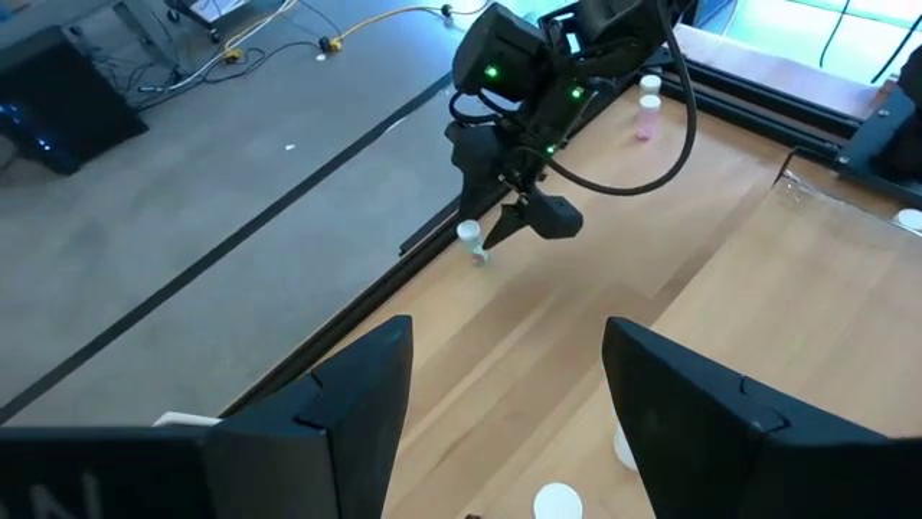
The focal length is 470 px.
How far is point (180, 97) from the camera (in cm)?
257.1
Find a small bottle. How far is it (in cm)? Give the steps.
Pixel: (649, 116)
Opposite edges: (645, 141), (651, 95)
Size in the image = sqrt((651 - 645)^2 + (141 - 95)^2) = 46 px
Real size: about 6.5 cm
Depth = focal length * real size / size in the image = 470 * 6.5 / 46 = 66.4 cm
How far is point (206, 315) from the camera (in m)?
1.699
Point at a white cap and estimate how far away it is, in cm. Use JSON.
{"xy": [552, 496], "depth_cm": 25.7}
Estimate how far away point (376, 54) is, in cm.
249.5
